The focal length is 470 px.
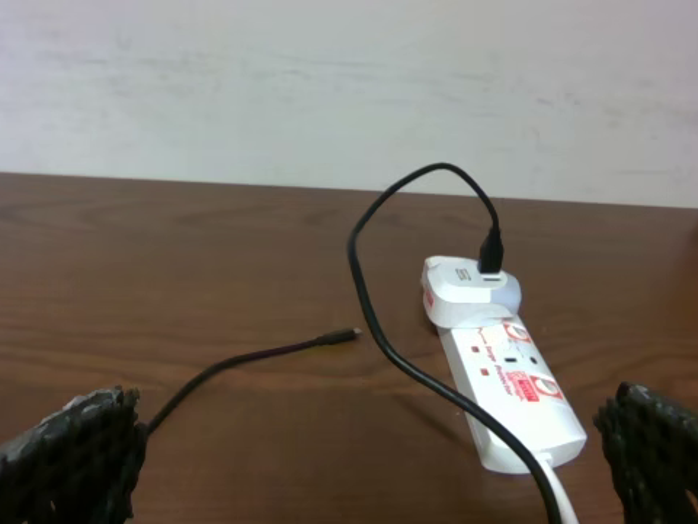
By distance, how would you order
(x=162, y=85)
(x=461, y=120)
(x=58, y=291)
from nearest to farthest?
(x=58, y=291) → (x=162, y=85) → (x=461, y=120)

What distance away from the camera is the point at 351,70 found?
21.41 inches

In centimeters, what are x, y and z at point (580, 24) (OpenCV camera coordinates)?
(26.6, -27.2, 52.8)

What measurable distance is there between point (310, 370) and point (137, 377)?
0.384 feet

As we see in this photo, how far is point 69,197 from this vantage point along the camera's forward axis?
54.8 cm

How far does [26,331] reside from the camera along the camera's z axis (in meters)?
0.355

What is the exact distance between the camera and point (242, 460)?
0.273 meters

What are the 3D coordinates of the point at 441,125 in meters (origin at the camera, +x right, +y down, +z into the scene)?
(0.115, -0.169, 0.582)

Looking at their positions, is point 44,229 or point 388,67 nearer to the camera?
point 44,229

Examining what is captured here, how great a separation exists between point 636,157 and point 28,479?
716 mm

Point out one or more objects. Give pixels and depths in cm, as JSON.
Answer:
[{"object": "socket", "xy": [518, 386], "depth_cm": 29.8}, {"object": "white adapter", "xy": [460, 291], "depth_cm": 34.1}]

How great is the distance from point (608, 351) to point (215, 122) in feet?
1.574

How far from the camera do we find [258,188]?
0.604 metres

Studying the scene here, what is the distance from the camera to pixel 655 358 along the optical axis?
0.371 meters

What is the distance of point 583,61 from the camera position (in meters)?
0.549

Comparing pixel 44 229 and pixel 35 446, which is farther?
pixel 44 229

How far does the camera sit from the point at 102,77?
537 mm

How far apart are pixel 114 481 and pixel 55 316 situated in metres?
0.340
